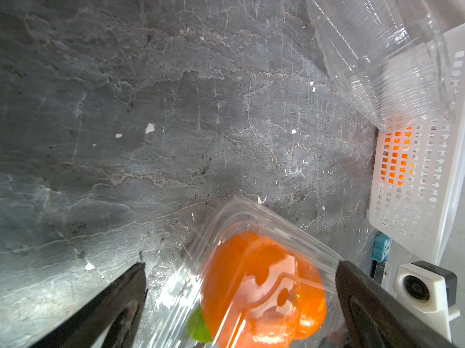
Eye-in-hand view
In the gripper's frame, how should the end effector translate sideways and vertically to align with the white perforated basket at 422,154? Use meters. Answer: Shift 0.258 m to the right and 0.024 m down.
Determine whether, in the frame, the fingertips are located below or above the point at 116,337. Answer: The fingertips appear above the point at 116,337 in the frame.
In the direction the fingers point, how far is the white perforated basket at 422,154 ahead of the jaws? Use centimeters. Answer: About 19.5 cm.
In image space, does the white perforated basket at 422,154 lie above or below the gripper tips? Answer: The white perforated basket at 422,154 appears above the gripper tips in the picture.
